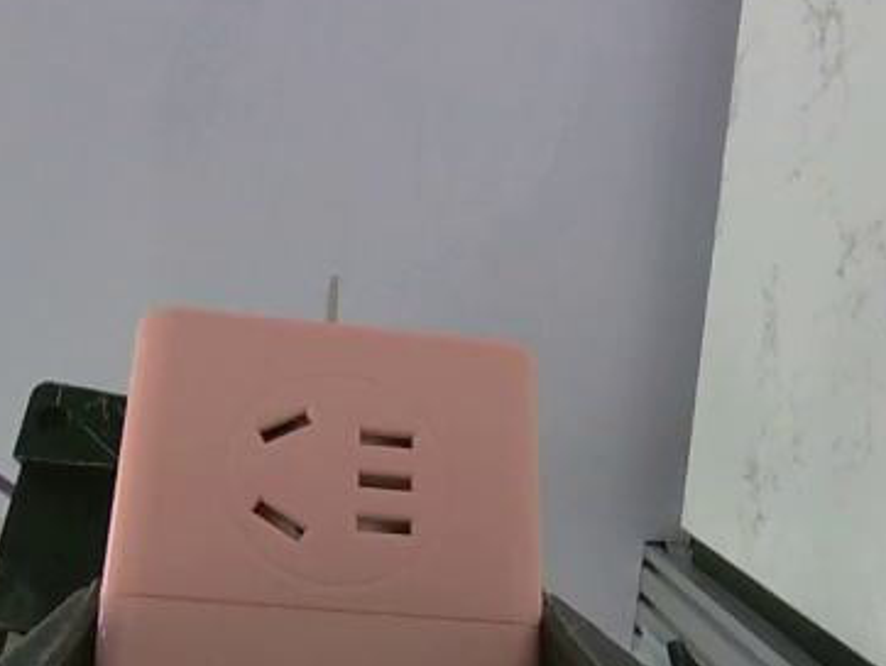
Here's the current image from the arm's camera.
**Question:** So how far away from us is the pink cube socket adapter at x=324, y=598 in this picture (meters)? Answer in JSON.
**Answer:** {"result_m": 0.131}

